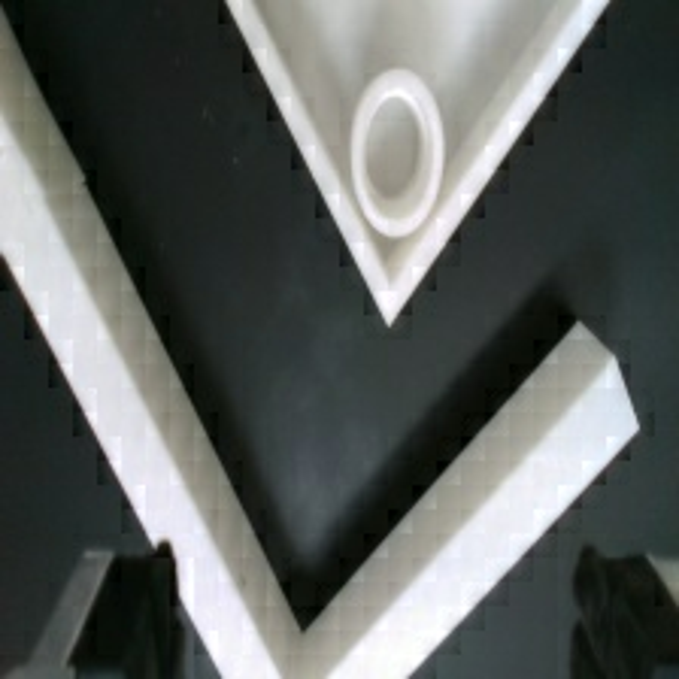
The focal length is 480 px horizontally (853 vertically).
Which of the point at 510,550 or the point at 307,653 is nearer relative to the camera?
the point at 510,550

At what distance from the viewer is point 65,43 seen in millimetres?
189

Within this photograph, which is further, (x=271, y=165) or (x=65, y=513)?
(x=65, y=513)

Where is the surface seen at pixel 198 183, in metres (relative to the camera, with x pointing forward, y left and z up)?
(0.199, 0.060, 0.035)

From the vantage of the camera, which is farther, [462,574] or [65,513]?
[65,513]

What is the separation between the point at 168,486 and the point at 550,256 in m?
0.167

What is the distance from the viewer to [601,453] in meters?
0.184

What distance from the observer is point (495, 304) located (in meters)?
0.208

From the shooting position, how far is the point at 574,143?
19.8 cm

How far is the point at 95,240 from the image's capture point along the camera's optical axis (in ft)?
0.624

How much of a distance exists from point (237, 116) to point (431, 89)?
0.258 ft

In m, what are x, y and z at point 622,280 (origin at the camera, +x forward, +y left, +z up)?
(0.207, -0.120, 0.013)

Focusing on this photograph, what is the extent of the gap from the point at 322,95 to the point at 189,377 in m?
0.090

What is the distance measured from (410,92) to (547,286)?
85mm

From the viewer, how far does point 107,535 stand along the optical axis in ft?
0.736

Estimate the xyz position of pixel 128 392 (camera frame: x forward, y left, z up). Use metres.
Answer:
(0.184, 0.082, -0.013)

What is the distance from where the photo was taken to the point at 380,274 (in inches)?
6.72

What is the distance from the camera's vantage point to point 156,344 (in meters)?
0.203

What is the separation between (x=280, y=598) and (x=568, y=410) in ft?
0.435

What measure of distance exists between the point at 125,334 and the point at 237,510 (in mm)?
65

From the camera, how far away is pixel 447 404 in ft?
0.705
